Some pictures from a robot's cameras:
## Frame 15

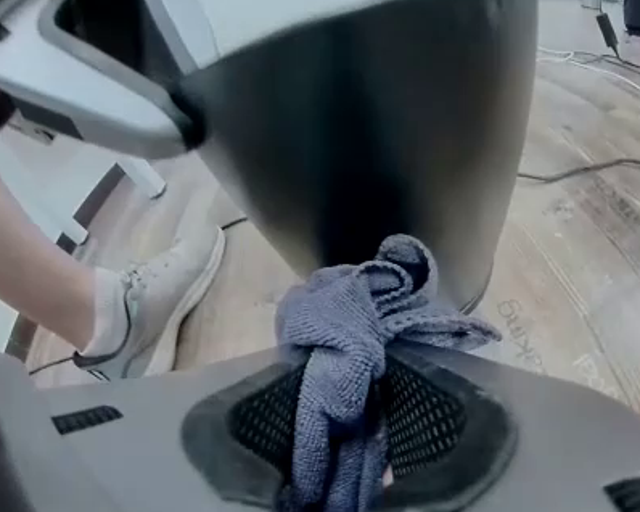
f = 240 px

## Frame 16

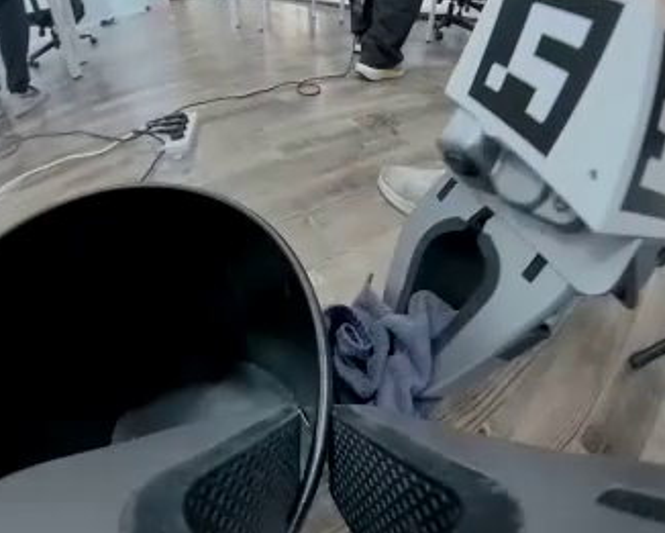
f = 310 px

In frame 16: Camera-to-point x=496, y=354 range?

12 cm

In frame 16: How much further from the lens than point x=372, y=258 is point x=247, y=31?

118 cm

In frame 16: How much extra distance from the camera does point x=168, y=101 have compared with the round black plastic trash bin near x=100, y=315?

70 cm

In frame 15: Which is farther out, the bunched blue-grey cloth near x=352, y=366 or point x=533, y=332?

point x=533, y=332

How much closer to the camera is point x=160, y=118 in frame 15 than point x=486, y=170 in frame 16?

5 cm

